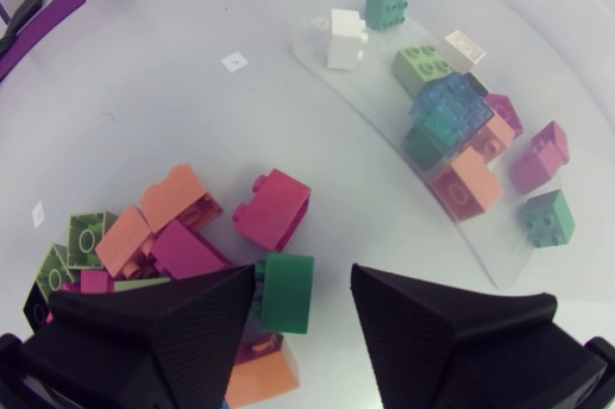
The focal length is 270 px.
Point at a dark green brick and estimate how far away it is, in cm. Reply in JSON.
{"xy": [286, 291], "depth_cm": 10.3}
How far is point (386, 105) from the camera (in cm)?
16.6
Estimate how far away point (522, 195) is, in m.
0.15
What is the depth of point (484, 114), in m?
0.10
